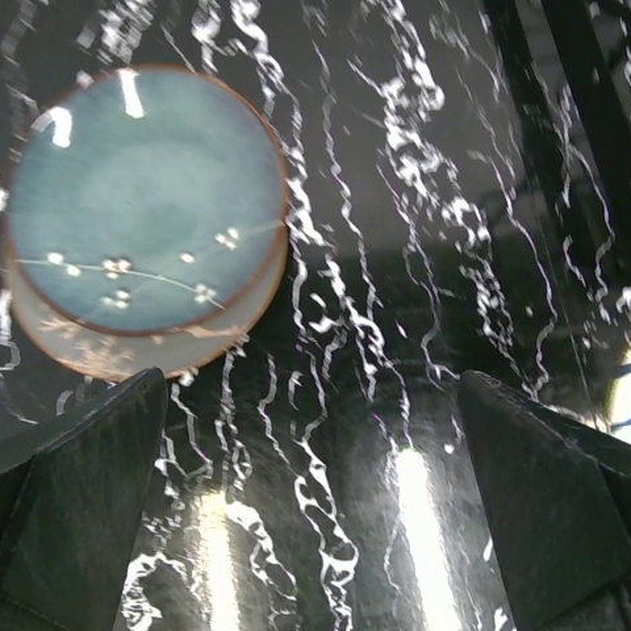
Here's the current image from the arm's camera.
Input: Could you tell me the width of the blue-grey plate at pixel [146, 200]?
A: 411mm B: 207mm
Output: B
